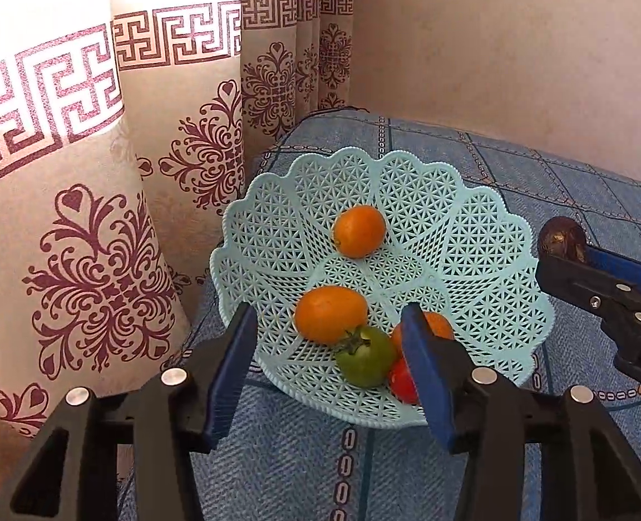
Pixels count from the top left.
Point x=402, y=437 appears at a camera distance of 6.8 inches.
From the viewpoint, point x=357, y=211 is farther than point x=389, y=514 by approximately 4.2 inches.
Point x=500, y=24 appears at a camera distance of 29.8 inches.
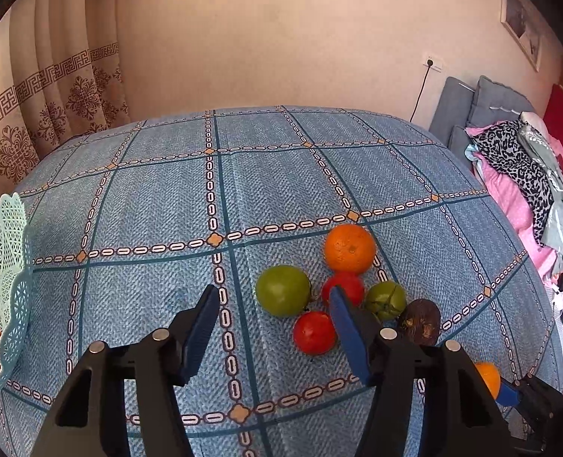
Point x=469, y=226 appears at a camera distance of 8.6 inches.
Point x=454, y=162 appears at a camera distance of 12.5 inches.
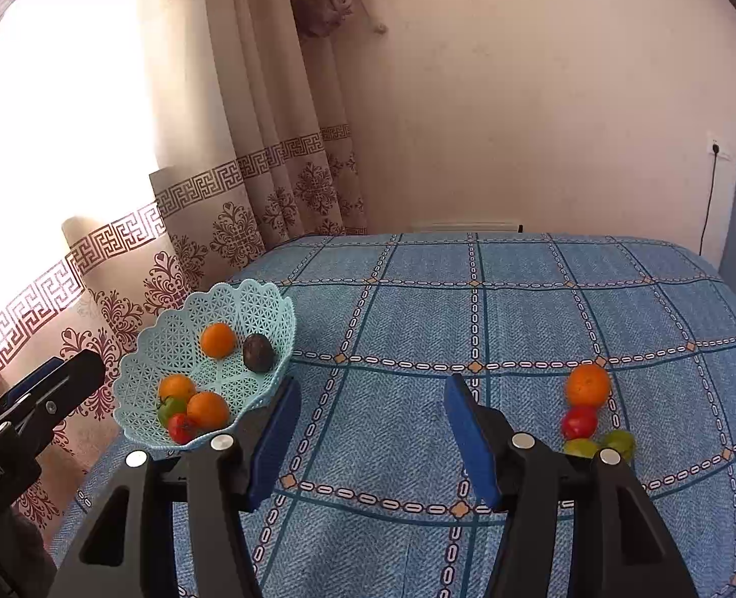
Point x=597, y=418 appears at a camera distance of 6.8 inches.
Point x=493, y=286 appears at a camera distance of 13.8 inches.
